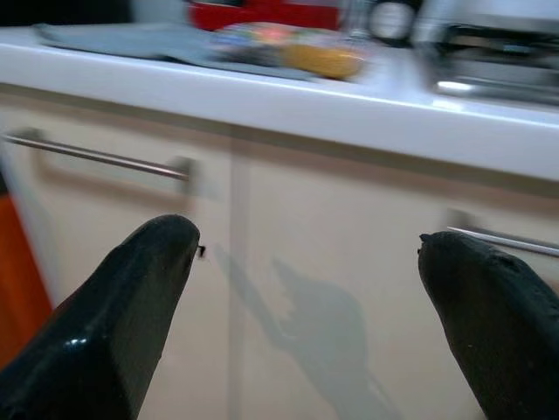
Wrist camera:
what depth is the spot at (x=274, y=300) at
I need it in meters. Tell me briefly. In this image, the depth of the spot at (x=274, y=300) is roughly 0.392 m.
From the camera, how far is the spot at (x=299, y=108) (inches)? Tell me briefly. The estimated depth of the spot at (x=299, y=108) from the camera is 10.7 in.
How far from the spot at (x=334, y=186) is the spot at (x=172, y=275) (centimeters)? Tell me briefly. Measured in 3D, the distance from the spot at (x=172, y=275) to the spot at (x=334, y=186) is 23.2 cm.
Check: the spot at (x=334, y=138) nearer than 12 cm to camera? Nope
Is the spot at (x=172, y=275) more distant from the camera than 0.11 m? Nope
